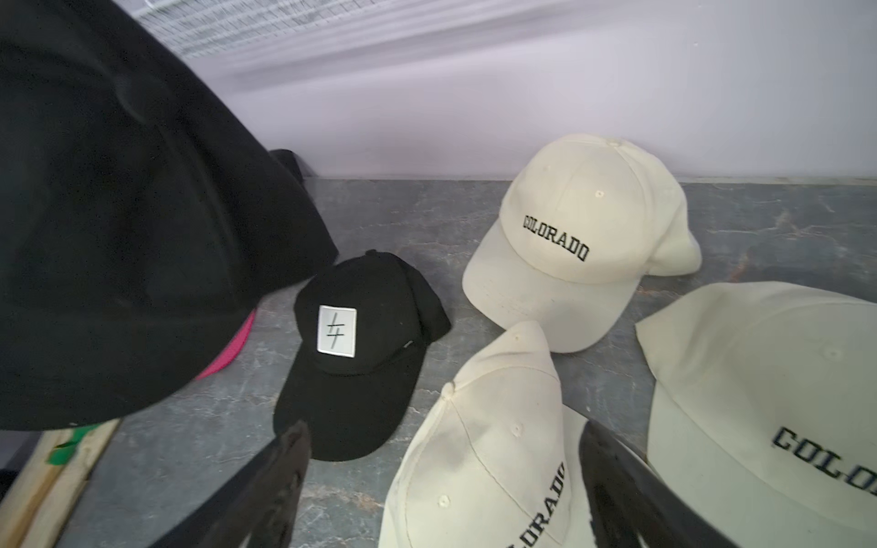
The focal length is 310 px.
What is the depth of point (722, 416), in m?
0.241
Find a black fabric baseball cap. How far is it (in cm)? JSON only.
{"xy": [370, 313], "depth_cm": 32.2}
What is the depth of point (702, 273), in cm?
31.1
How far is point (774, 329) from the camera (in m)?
0.225
